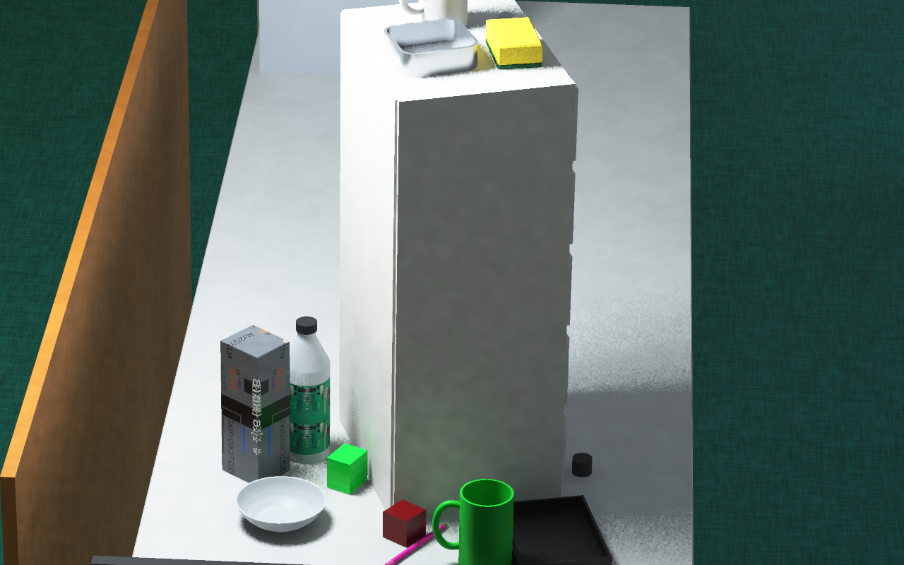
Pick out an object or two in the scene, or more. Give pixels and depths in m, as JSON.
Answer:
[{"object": "mug", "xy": [481, 523], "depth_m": 5.112}, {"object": "bottle", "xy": [308, 395], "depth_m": 5.358}]

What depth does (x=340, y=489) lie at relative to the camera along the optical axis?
5.34 m

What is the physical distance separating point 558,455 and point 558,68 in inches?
22.42

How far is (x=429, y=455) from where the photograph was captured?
17.185ft

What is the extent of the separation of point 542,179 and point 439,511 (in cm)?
47.0

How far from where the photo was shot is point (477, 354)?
518.4cm

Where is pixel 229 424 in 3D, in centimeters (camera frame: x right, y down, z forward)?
(-31.1, 19.9, 534.4)

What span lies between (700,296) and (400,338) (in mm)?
2775

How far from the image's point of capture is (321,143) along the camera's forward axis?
6335 mm

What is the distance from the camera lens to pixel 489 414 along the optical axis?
17.169 feet

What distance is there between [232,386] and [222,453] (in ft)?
0.39

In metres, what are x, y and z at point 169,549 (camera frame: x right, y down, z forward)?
(-0.385, 0.364, 5.201)

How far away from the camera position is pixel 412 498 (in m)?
5.26

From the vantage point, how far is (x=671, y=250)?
601.4 cm

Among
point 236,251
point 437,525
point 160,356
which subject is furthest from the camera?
point 160,356

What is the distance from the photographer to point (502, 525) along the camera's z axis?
5121 millimetres

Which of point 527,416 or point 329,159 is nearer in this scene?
point 527,416

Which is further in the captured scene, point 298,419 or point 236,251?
point 236,251
